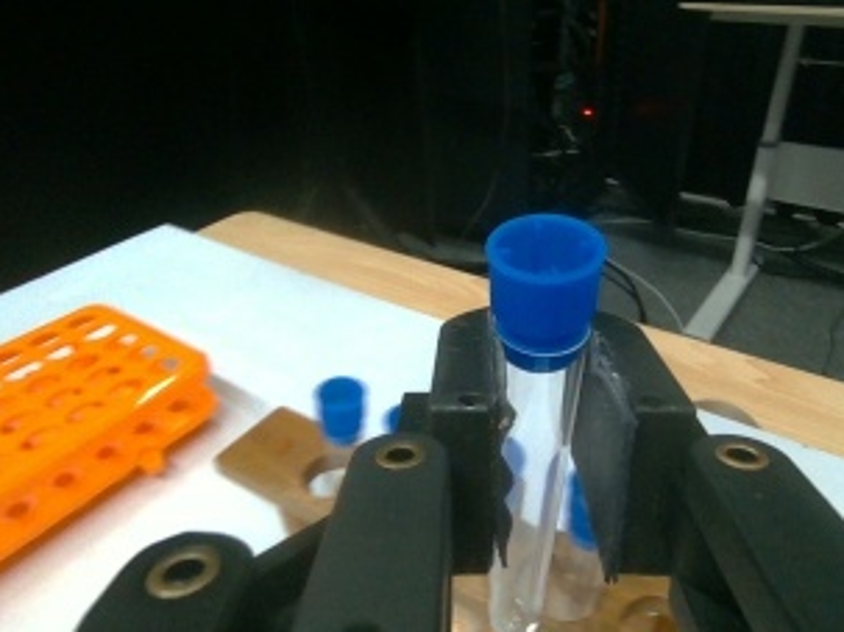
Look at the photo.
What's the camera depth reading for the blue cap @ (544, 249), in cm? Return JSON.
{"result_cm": 7.6}
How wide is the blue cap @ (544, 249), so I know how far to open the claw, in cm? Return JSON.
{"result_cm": 1.3}
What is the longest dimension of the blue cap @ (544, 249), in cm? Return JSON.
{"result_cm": 1.9}
